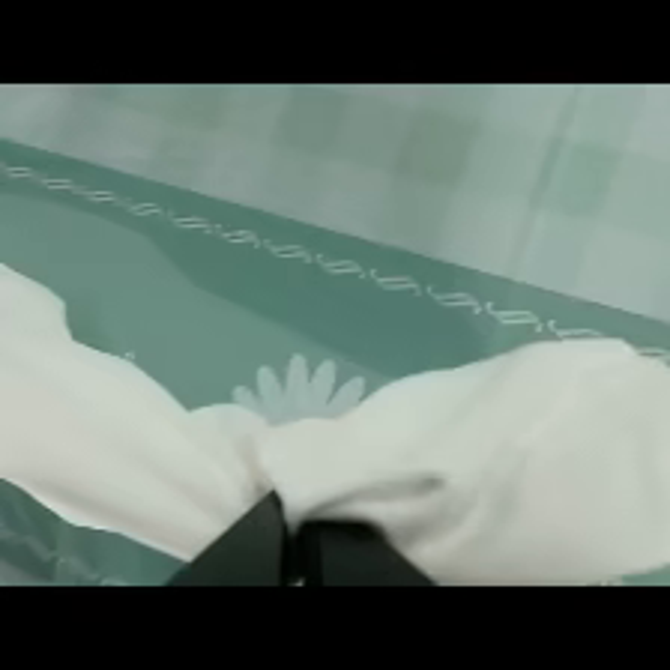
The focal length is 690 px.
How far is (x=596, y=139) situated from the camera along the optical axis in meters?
0.37

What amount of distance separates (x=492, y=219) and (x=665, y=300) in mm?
100

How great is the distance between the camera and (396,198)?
1.311 ft

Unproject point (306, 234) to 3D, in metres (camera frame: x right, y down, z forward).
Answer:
(0.009, -0.083, 0.412)

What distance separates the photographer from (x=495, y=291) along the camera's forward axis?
385 mm

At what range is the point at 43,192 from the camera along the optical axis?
444 millimetres

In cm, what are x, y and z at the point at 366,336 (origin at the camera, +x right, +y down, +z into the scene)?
(4.4, -2.1, 40.3)

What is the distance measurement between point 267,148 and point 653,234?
0.22 meters

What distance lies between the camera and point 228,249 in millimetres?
423

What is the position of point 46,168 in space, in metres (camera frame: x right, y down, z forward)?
(-0.161, -0.134, 0.452)

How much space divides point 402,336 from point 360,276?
0.04 metres

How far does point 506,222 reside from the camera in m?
0.38

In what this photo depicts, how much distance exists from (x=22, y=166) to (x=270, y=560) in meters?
0.40

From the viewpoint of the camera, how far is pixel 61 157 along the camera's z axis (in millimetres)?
453

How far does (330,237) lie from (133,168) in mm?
139

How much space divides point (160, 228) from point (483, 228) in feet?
0.65

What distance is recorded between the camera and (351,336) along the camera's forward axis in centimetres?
40.5

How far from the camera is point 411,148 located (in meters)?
0.40
